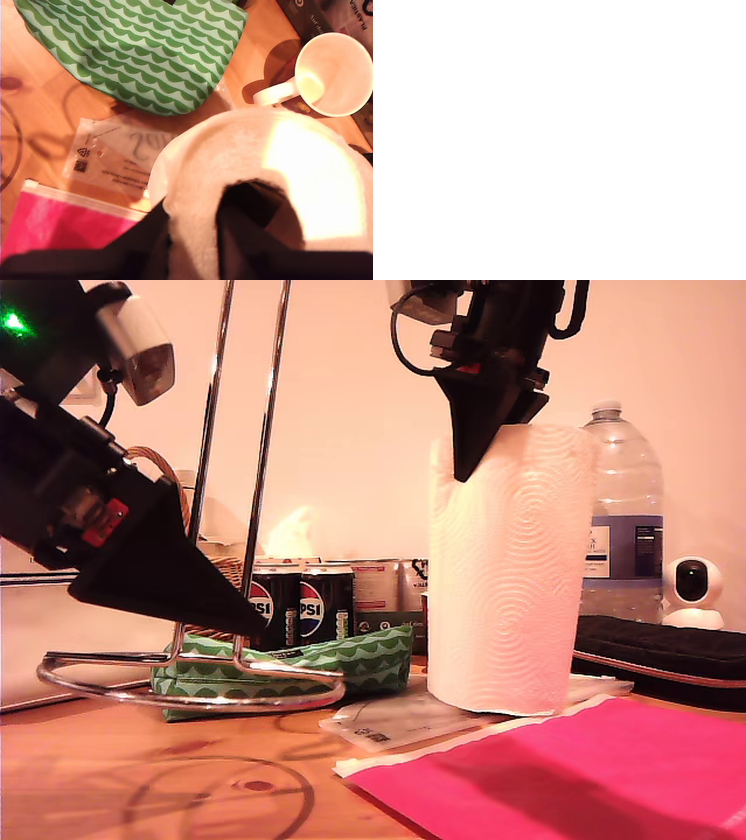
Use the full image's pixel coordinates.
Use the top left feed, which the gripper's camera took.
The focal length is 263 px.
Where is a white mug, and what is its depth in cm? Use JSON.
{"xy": [332, 72], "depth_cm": 29.7}
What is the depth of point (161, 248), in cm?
8.8
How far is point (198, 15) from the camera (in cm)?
29.5
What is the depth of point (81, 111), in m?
0.30
